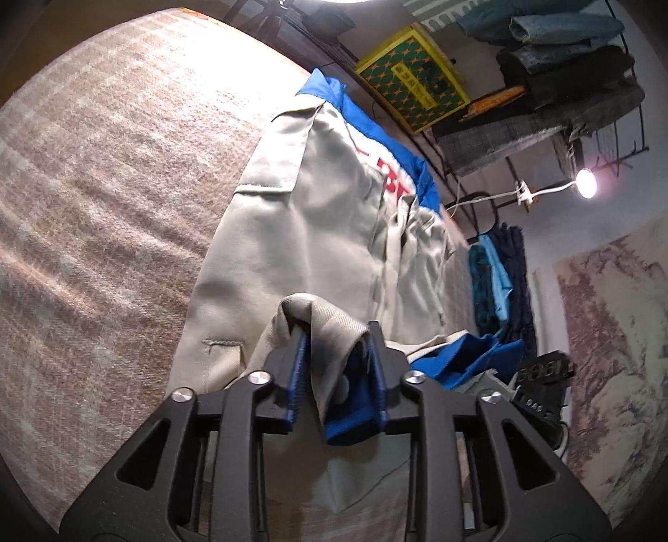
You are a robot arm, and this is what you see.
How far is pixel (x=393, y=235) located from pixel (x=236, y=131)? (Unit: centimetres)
They're about 18.5 cm apart.
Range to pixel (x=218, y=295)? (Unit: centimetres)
Approximately 13.1 cm.
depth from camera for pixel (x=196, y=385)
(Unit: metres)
I'd say 0.106 m.
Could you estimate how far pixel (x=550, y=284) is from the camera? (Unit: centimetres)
The depth is 108.0 cm.
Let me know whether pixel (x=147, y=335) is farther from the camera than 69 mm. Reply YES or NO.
YES
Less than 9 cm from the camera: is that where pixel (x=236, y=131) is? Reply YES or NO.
NO
